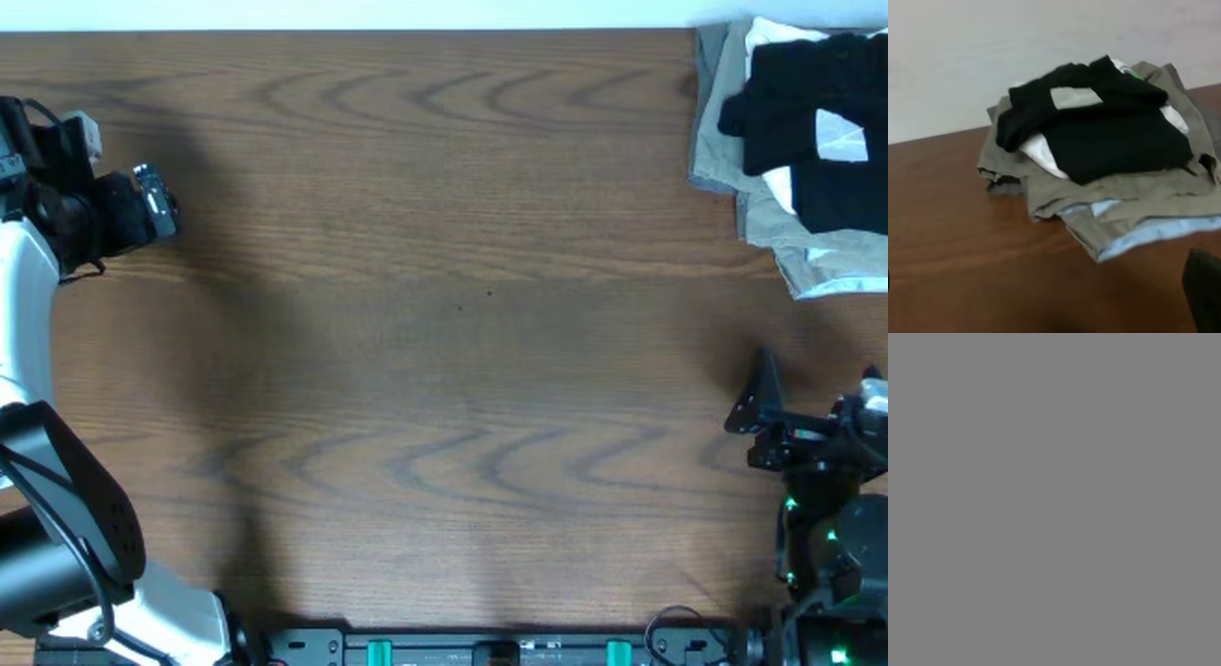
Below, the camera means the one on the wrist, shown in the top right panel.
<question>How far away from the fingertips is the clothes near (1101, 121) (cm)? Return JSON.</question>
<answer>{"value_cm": 27.2}</answer>
